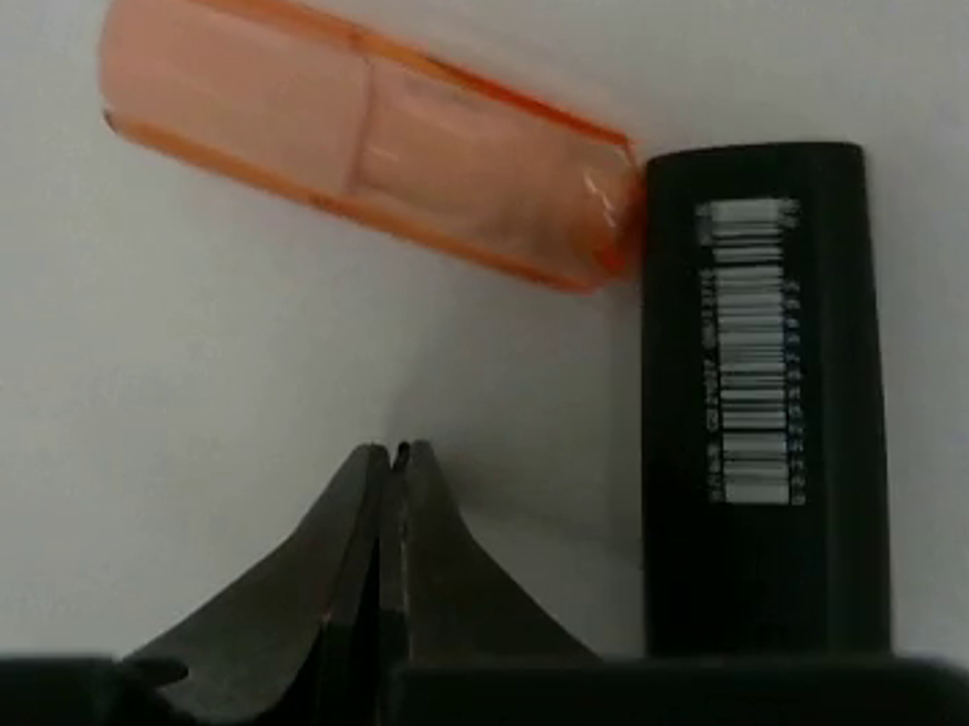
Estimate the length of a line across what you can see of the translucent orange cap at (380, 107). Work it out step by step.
Actual size ≈ 2.3 cm
Endpoints: (343, 213), (402, 45)
Size in the image = √((402 − 343)² + (213 − 45)²) = 178 px
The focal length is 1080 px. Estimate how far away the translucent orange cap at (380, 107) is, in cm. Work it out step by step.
Depth = focal length × actual size / size in the image = 1080 × 2.3 / 178 = 14.0 cm
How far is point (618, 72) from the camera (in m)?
0.131
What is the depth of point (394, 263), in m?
0.149
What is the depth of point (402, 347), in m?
0.150
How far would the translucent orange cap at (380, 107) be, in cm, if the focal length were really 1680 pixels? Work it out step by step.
Depth = focal length × actual size / size in the image = 1680 × 2.3 / 178 = 21.7 cm
